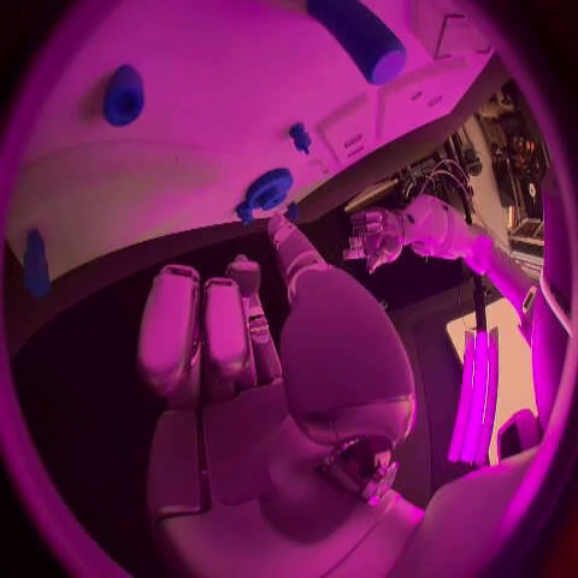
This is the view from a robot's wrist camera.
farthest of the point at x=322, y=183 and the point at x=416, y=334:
the point at x=416, y=334
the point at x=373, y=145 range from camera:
0.18m
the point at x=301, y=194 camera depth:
0.28m
